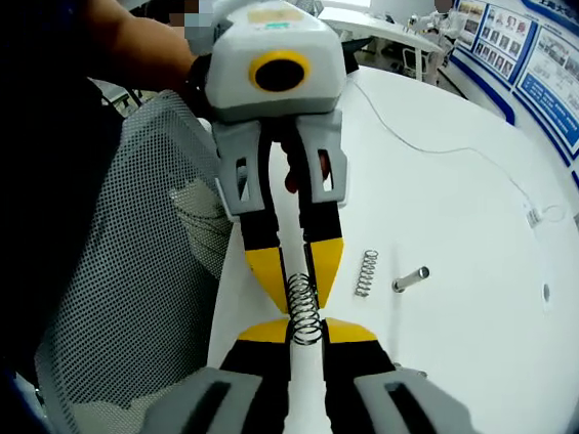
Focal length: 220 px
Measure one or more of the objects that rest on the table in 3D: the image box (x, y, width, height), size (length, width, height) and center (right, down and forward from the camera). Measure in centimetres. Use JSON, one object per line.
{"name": "silver metal cylinder", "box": [392, 266, 37, 27], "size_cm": [1.6, 1.1, 5.8], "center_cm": [11.9, 6.6, 18.8]}

